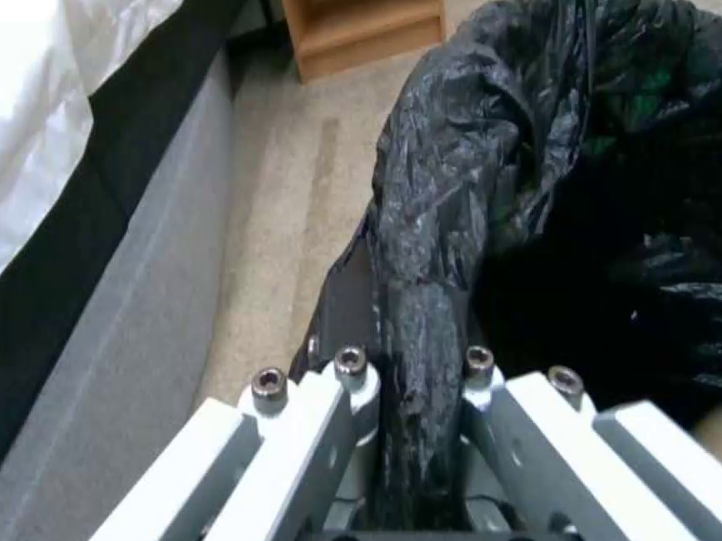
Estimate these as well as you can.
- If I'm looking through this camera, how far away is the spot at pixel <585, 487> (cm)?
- ~6.3 centimeters
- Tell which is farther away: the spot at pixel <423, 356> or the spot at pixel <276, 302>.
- The spot at pixel <276, 302>
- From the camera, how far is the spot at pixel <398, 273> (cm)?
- ~10.0 centimeters
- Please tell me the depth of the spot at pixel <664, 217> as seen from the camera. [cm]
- ~18.1 centimeters
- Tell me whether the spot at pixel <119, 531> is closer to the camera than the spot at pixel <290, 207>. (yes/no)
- Yes
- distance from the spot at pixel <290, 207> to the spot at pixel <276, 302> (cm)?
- ~19.0 centimeters
